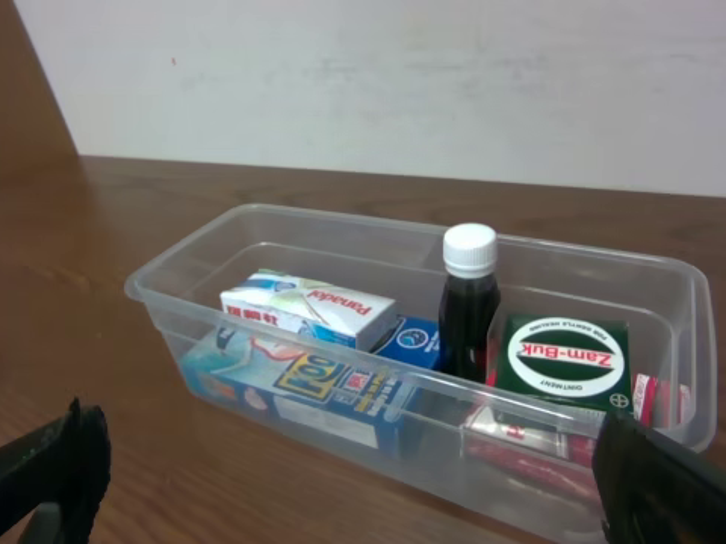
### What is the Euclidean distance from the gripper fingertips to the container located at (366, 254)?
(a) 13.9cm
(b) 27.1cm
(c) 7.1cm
(b) 27.1cm

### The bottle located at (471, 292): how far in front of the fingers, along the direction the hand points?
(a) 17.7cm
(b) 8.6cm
(a) 17.7cm

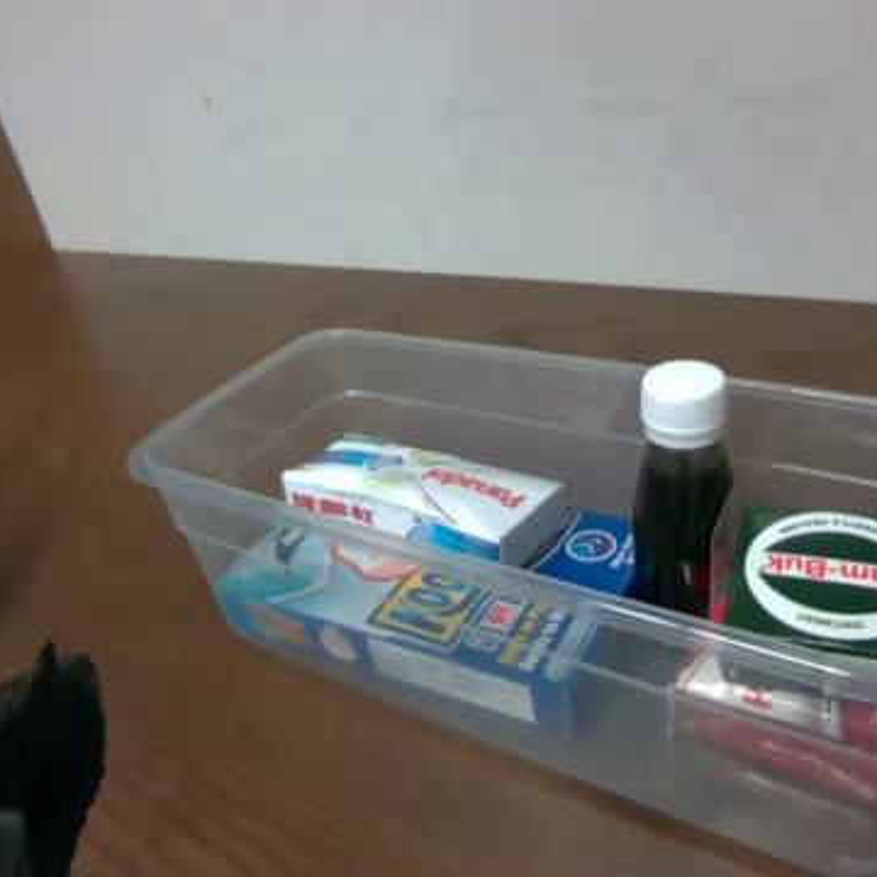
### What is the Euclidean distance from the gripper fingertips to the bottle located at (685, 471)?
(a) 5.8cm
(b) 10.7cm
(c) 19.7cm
(c) 19.7cm

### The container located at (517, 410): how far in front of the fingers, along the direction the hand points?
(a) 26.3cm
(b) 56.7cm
(a) 26.3cm

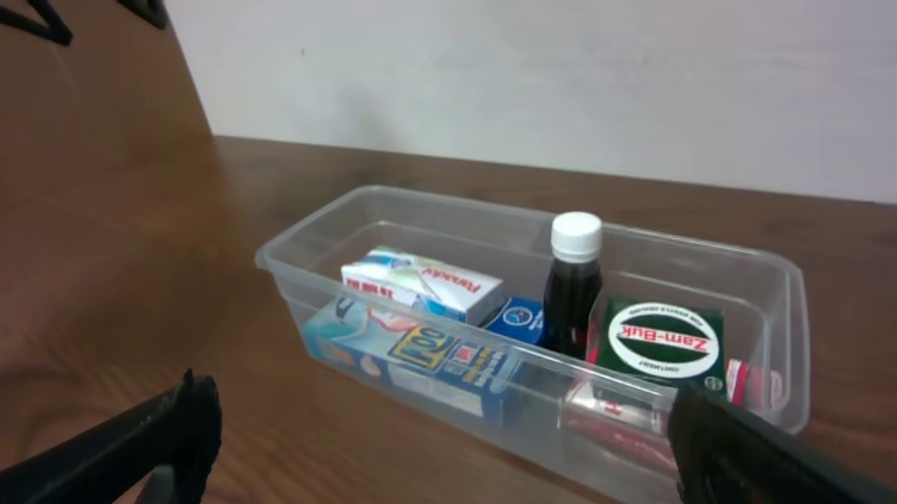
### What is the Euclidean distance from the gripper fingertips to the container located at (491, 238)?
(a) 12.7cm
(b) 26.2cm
(b) 26.2cm

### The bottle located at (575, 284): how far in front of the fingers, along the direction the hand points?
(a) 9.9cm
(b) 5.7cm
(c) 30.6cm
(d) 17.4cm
(d) 17.4cm

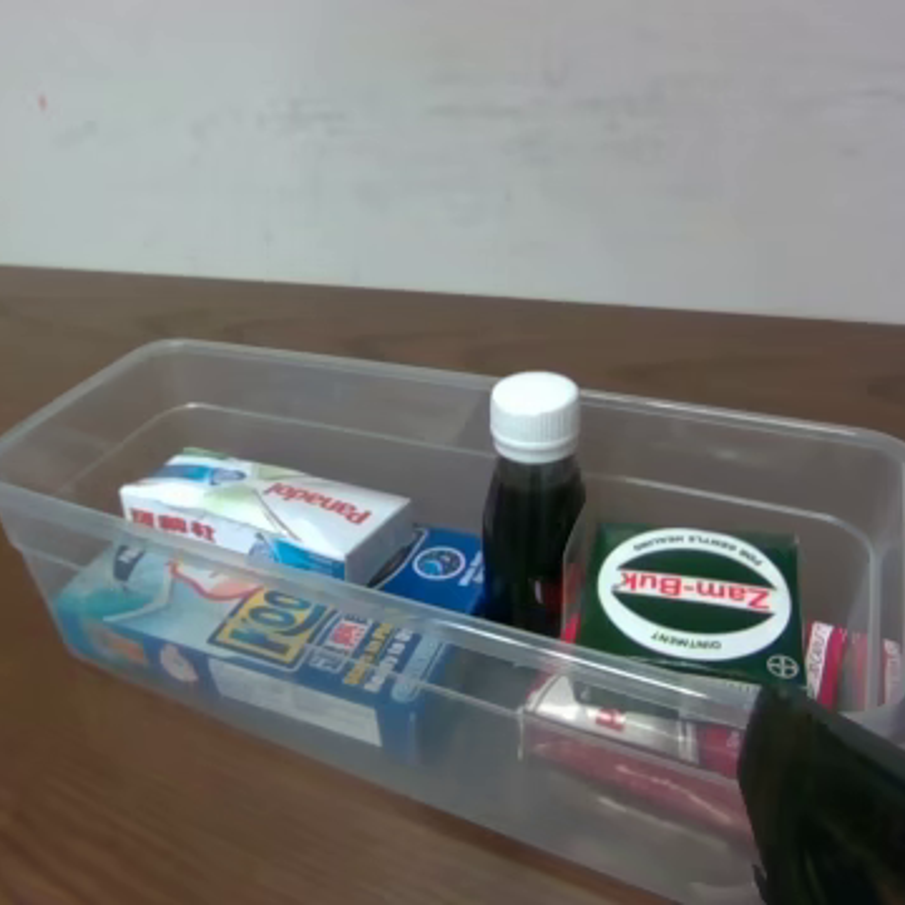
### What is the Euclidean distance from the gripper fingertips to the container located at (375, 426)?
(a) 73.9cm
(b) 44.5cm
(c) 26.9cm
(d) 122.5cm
(c) 26.9cm

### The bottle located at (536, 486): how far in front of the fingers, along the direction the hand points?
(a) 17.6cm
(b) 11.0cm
(a) 17.6cm

